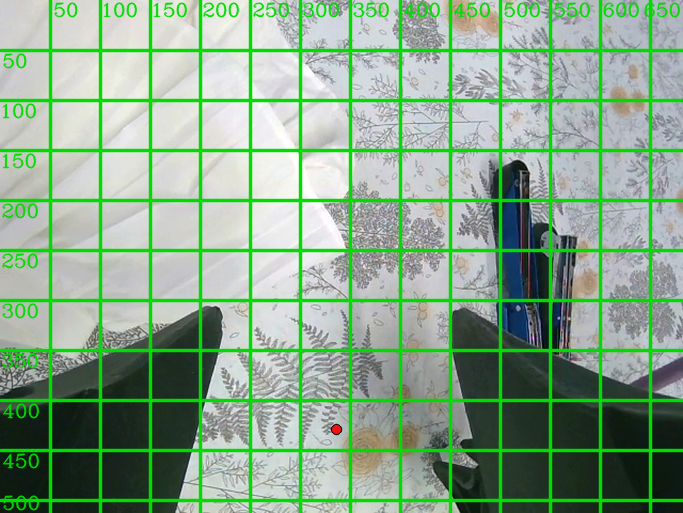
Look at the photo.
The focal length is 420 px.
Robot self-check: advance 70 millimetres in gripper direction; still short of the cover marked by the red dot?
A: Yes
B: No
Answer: B
